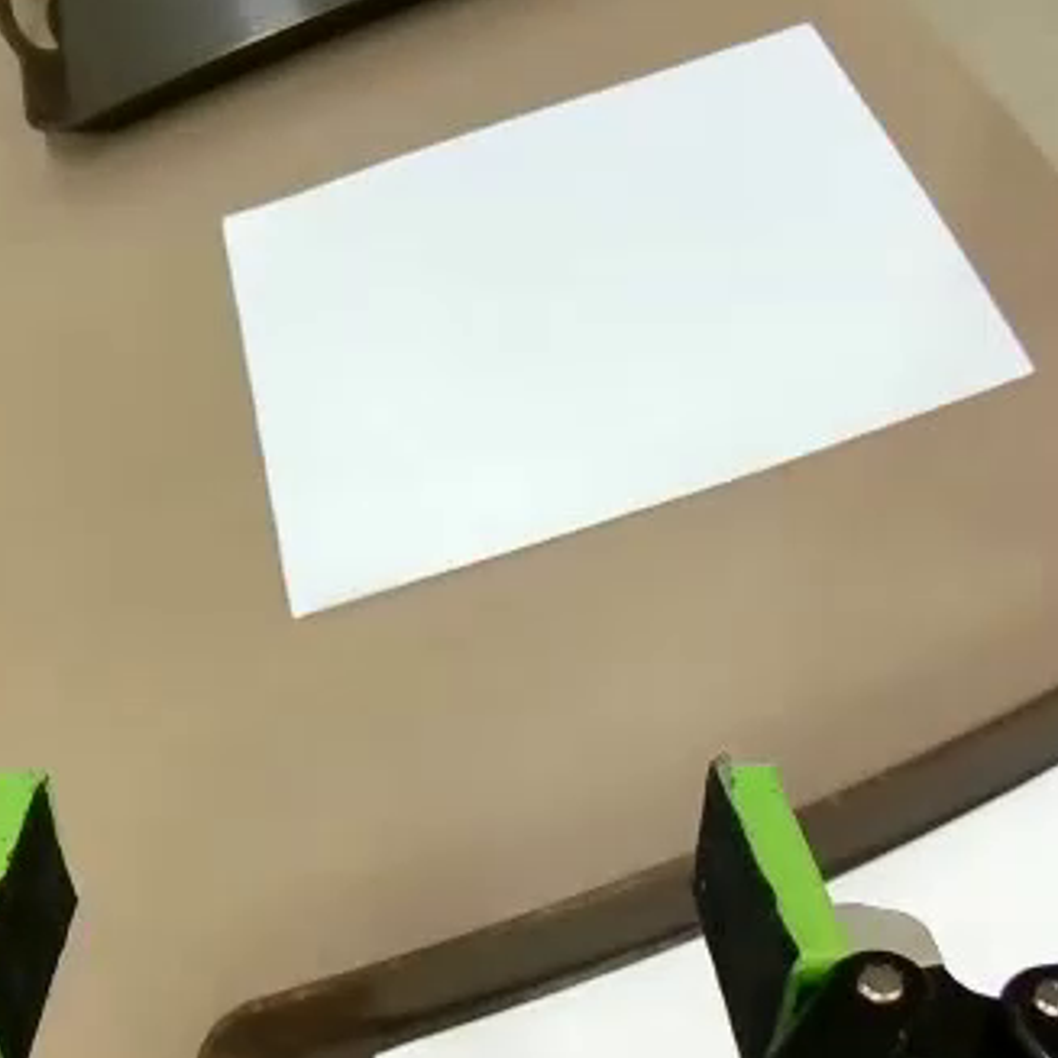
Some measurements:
Prompt: Find the depth of the thin white paper sheet at pixel [532, 331].
(1) 472 mm
(2) 265 mm
(3) 840 mm
Response: 1

Prompt: Determine the length of the thin white paper sheet at pixel [532, 331].
(1) 145 mm
(2) 299 mm
Response: 2

